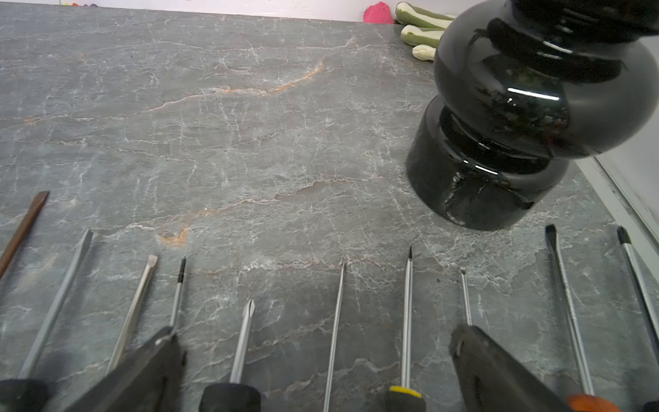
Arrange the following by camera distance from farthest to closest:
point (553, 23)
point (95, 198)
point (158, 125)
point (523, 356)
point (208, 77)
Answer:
point (208, 77), point (158, 125), point (95, 198), point (523, 356), point (553, 23)

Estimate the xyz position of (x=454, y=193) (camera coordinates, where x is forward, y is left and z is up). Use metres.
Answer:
(0.187, -0.079, 0.008)

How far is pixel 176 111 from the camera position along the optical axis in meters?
0.24

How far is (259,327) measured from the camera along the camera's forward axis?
15.8cm

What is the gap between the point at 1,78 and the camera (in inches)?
9.76

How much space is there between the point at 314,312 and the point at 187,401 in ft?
0.23

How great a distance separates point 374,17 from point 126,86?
303 millimetres

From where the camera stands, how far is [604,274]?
0.637 feet

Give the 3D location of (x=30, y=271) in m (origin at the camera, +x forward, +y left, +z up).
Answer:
(0.161, 0.174, -0.035)

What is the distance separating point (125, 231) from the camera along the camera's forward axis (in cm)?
17.9

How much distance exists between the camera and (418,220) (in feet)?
0.67

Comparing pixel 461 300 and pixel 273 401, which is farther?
pixel 461 300

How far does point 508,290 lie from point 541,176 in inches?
2.58

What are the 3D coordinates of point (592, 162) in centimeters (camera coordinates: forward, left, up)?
(25.3, -22.1, 3.5)

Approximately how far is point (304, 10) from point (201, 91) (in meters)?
0.19

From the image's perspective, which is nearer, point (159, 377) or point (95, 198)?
point (159, 377)

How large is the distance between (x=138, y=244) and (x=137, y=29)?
27.7cm

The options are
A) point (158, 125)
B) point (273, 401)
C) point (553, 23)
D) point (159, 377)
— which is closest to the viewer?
point (159, 377)

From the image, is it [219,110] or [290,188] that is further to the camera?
[219,110]

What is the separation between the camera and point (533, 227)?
0.685 ft

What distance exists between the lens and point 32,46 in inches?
10.96

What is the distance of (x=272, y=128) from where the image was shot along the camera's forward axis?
240 millimetres

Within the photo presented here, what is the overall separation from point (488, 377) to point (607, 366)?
0.13 meters
